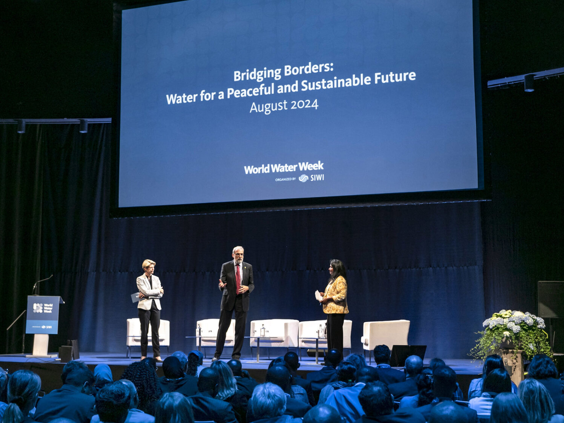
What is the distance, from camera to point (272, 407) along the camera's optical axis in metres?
2.89

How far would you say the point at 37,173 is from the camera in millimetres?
11399

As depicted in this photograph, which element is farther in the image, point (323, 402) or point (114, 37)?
point (114, 37)

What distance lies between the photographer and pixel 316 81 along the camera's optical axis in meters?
7.64

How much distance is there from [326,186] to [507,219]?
3.52 metres

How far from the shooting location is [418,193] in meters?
7.09

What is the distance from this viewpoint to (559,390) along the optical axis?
3885 millimetres

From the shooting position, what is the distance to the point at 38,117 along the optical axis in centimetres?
995

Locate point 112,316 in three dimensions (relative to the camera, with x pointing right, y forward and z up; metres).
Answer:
(-2.80, 11.58, -1.74)

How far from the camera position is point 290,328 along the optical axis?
9983 millimetres

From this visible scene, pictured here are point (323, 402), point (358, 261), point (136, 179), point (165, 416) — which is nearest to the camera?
point (165, 416)

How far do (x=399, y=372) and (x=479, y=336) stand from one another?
18.2ft

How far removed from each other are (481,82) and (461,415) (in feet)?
16.7

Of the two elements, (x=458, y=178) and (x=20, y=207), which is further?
(x=20, y=207)

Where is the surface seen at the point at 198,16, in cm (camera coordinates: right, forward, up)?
(-100, 824, 232)

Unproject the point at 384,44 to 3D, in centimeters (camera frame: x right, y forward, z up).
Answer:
(109, 742, 178)

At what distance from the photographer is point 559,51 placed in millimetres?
7912

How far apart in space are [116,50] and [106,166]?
344cm

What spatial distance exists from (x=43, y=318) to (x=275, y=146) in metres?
4.11

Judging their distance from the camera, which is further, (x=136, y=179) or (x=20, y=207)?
(x=20, y=207)

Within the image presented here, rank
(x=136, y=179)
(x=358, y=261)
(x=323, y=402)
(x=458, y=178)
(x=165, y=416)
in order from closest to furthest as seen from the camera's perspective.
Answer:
1. (x=165, y=416)
2. (x=323, y=402)
3. (x=458, y=178)
4. (x=136, y=179)
5. (x=358, y=261)

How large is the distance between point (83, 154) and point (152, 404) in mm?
8787

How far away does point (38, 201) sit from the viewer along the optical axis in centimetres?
1137
